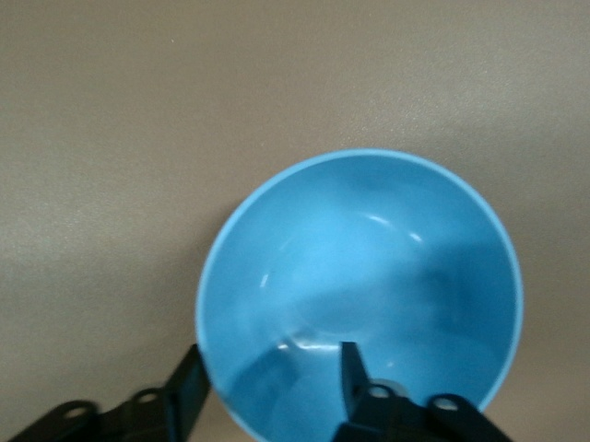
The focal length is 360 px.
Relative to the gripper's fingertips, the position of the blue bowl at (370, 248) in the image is higher.
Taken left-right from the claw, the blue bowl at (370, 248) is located 4.8 centimetres right.
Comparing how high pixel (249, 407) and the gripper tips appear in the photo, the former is lower.
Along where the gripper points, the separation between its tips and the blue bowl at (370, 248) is 2.5 centimetres.
